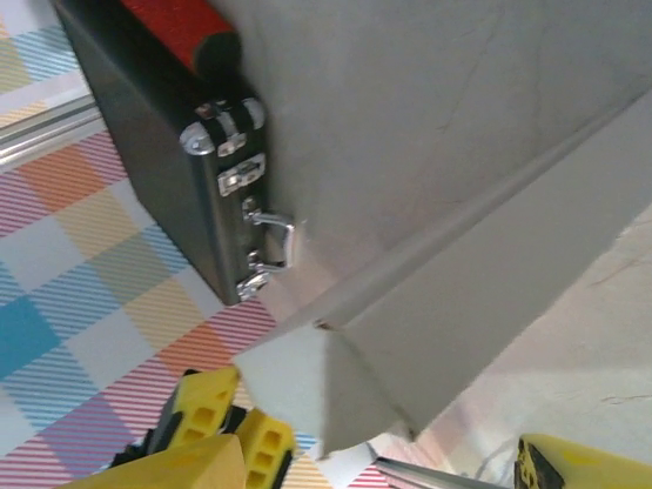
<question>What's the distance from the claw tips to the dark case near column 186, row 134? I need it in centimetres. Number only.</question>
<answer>27.9</answer>
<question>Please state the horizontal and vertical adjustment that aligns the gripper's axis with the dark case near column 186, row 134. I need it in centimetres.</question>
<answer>12.5 left; 2.7 up</answer>
